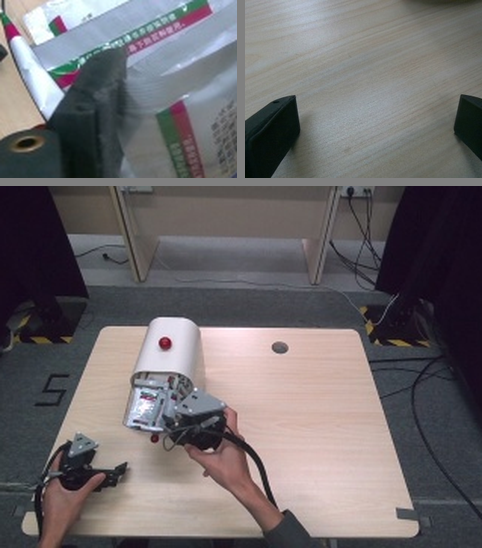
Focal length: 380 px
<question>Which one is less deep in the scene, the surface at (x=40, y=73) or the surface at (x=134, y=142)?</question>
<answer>surface at (x=134, y=142)</answer>
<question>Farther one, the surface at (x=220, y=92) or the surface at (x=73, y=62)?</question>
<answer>surface at (x=73, y=62)</answer>
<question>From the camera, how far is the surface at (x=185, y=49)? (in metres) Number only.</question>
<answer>0.113</answer>
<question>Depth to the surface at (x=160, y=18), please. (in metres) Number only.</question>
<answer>0.122</answer>
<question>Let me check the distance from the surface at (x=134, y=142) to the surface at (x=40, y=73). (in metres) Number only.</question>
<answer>0.043</answer>
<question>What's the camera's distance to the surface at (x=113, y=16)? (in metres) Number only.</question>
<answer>0.122</answer>
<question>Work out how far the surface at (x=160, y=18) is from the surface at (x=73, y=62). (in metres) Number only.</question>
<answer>0.032</answer>
